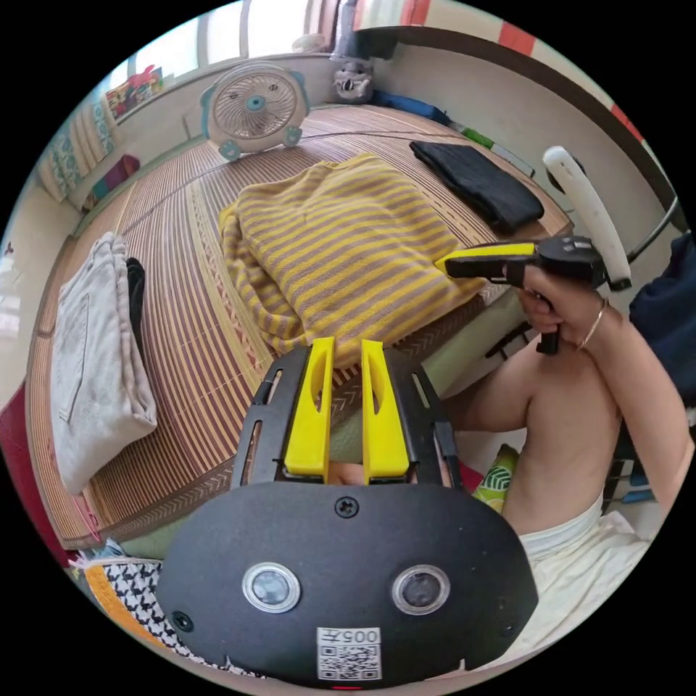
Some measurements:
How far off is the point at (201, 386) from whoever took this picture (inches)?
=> 7.6 in
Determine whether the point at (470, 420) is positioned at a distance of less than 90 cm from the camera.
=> yes
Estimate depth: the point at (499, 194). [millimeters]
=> 299 mm
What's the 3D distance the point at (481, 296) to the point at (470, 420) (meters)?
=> 0.259 m
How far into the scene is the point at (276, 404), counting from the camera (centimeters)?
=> 8.1 cm
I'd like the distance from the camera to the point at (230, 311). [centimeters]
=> 22.2 cm
